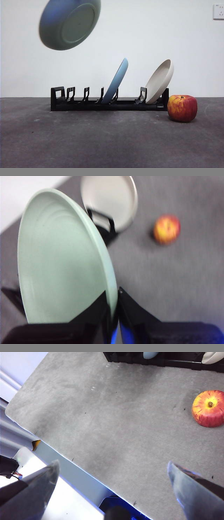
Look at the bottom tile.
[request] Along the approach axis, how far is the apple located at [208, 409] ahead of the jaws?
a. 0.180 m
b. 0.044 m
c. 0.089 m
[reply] a
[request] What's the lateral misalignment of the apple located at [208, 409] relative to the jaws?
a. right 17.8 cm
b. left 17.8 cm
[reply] a
